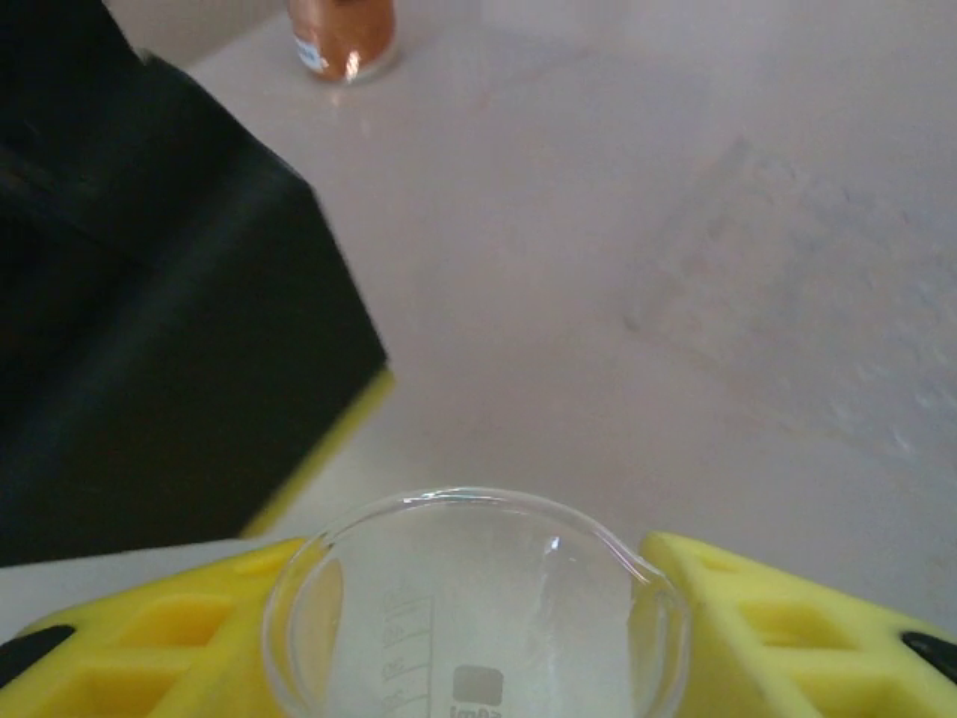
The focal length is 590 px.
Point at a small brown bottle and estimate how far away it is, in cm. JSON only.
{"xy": [344, 33], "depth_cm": 31.4}
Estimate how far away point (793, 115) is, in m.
0.283
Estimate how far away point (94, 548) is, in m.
0.071
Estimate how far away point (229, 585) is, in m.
0.074
